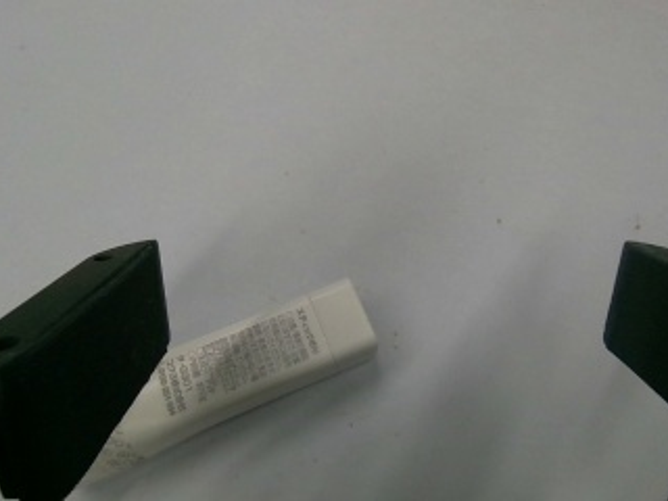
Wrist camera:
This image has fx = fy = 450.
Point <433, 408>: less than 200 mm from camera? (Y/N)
Y
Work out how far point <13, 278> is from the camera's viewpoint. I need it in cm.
15.0
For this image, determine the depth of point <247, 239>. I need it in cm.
14.8
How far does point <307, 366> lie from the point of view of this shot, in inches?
4.4
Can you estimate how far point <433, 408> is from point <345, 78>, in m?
0.118
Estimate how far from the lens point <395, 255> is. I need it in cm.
14.1
